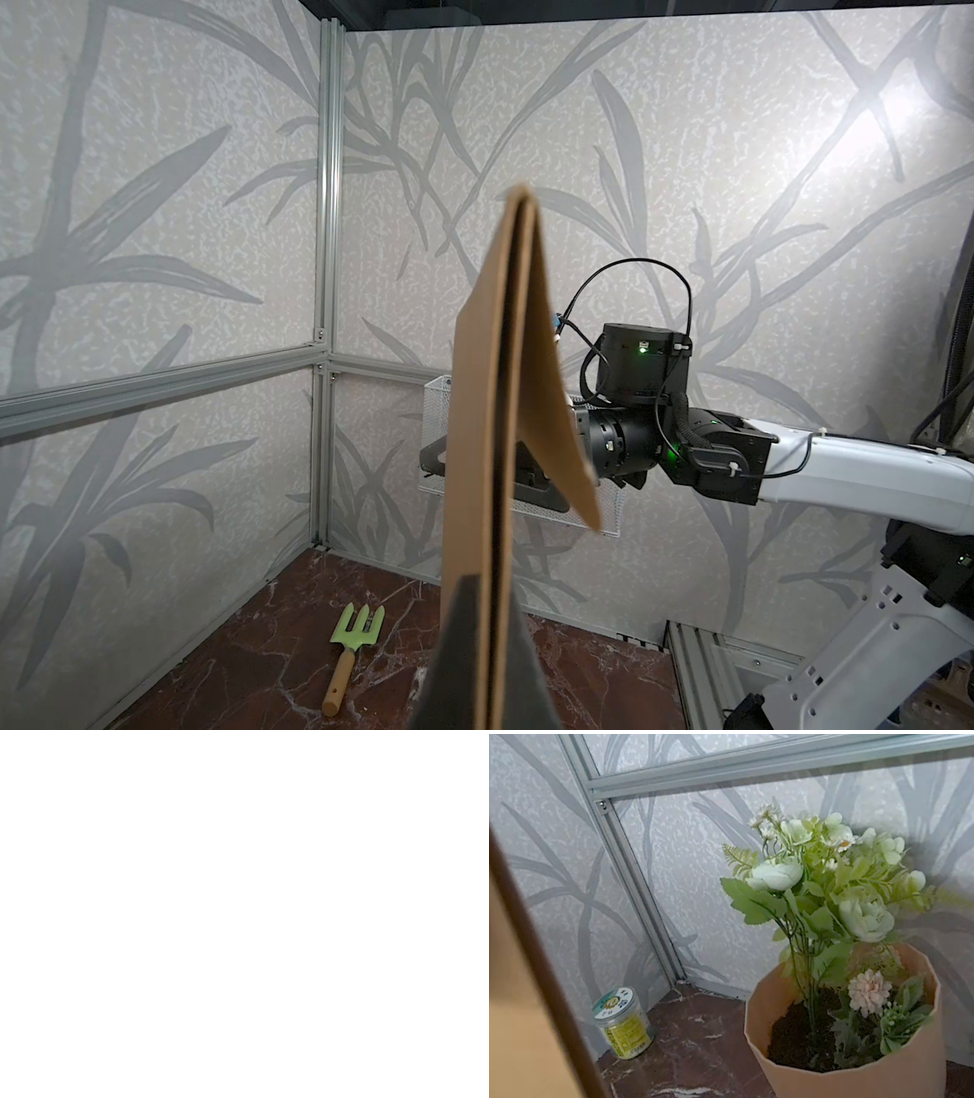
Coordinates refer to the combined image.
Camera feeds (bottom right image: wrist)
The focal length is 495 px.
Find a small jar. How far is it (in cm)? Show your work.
Location: (623, 1025)
Edge pixels: (607, 992), (640, 1054)
Apparent size = sqrt((640 - 607)^2 + (1054 - 992)^2) = 70 px
Real size: about 11.4 cm
Depth = focal length * real size / apparent size = 495 * 11.4 / 70 = 80.6 cm
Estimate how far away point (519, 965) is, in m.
0.068
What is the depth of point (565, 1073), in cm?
7.7
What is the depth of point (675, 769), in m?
0.692
